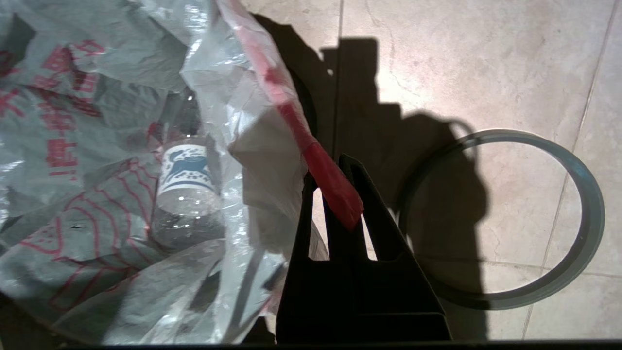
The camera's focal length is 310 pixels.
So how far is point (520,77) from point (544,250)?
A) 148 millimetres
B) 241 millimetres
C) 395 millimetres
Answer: B)
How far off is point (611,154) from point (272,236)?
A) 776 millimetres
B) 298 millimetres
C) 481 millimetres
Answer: C)
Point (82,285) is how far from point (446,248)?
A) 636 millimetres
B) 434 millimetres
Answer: B)
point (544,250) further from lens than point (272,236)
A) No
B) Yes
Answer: B)
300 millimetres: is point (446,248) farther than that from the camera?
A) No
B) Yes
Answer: B)
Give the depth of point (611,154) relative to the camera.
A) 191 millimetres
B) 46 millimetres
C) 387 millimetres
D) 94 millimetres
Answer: C)
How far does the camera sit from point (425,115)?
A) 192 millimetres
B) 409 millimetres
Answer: B)
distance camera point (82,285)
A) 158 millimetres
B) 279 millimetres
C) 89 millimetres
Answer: A)
